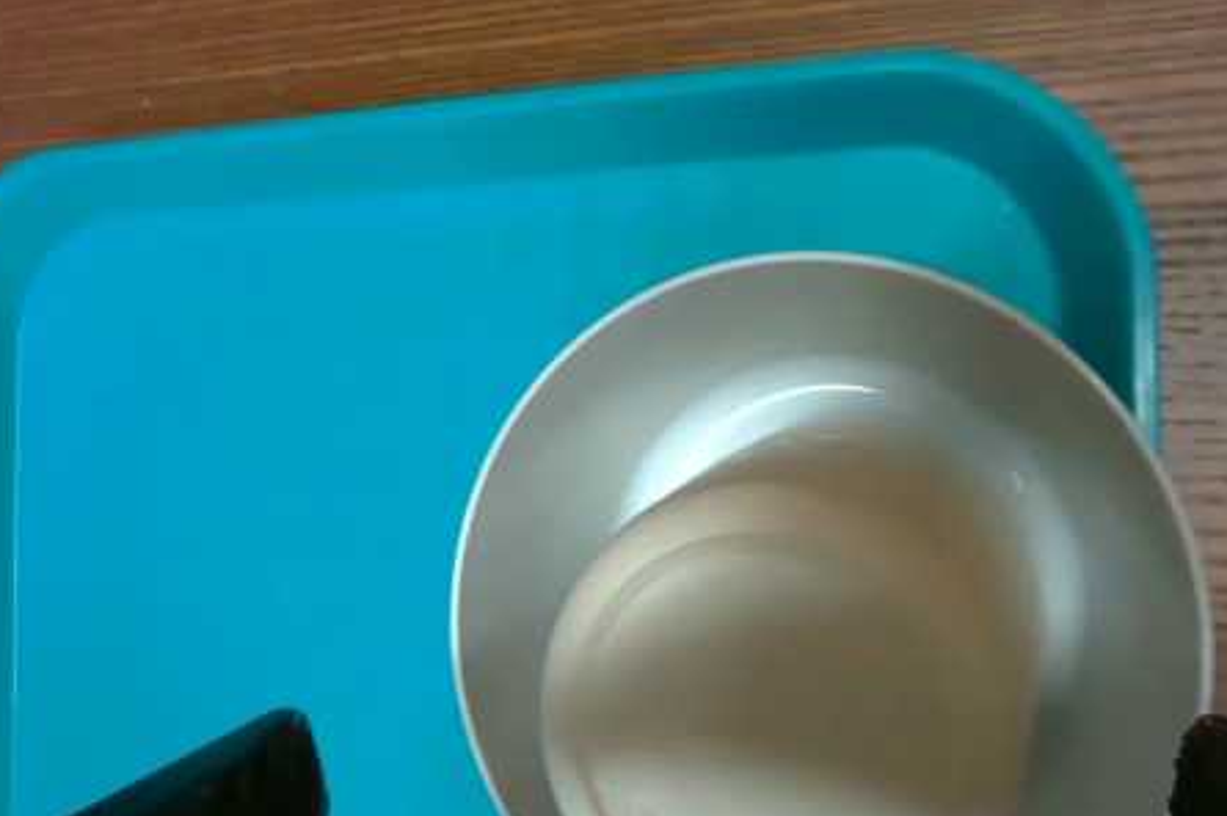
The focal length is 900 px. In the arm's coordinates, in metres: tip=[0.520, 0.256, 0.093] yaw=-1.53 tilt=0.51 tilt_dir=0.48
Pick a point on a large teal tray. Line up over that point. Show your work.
Large teal tray: pixel (252, 310)
Where the gripper would land: (850, 615)
Offset right in the image ≈ -0.152 m
Offset up in the image ≈ 0.069 m
Image right, in the arm's axes = (cos(yaw), sin(yaw)) = (cos(-1.53), sin(-1.53)) = (0.041, -0.999)
Image up, in the arm's axes = (-sin(yaw), cos(yaw)) = (0.999, 0.041)
Move = offset right · image right + offset up · image up = -0.152 · (0.041, -0.999) + 0.069 · (0.999, 0.041) = (0.063, 0.155) m
New position = tip + move = (0.520, 0.256) + (0.063, 0.155) = (0.583, 0.411) m
Length of the move = √(0.063² + 0.155²) = 0.167 m
Lined up already (within 0.02 m)? 0.167 ≥ 0.02, so no
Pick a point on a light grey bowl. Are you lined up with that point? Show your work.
Light grey bowl: pixel (787, 340)
Where the gripper would land: (850, 615)
Offset right in the image ≈ -0.008 m
Offset up in the image ≈ 0.053 m
Image right, in the arm's axes = (cos(yaw), sin(yaw)) = (cos(-1.53), sin(-1.53)) = (0.041, -0.999)
Image up, in the arm's axes = (-sin(yaw), cos(yaw)) = (0.999, 0.041)
Move = offset right · image right + offset up · image up = -0.008 · (0.041, -0.999) + 0.053 · (0.999, 0.041) = (0.053, 0.010) m
New position = tip + move = (0.520, 0.256) + (0.053, 0.010) = (0.573, 0.266) m
Length of the move = √(0.053² + 0.010²) = 0.054 m
Lined up (within 0.02 m)? 0.054 ≥ 0.02, so no
